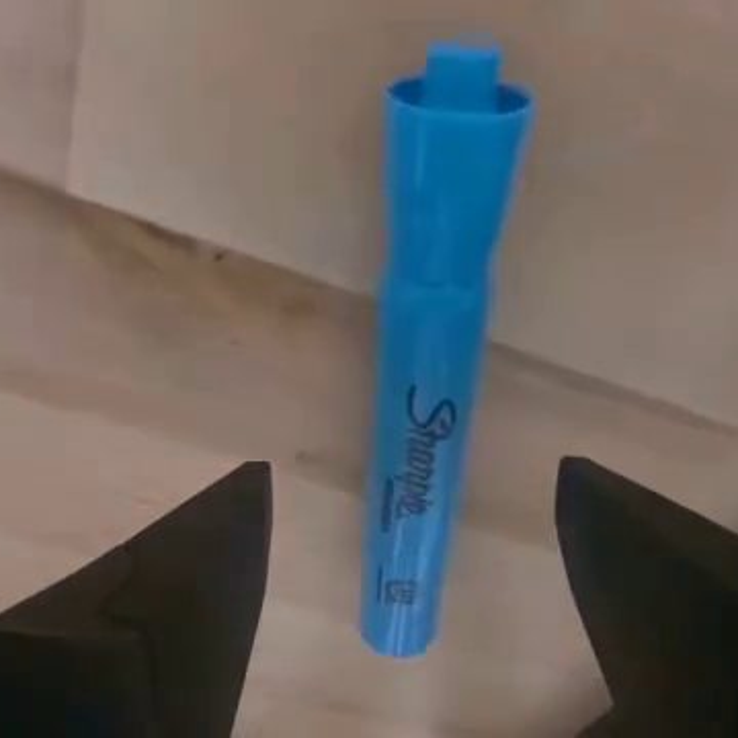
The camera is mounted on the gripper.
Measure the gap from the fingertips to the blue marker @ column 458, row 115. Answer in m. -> 0.058 m.
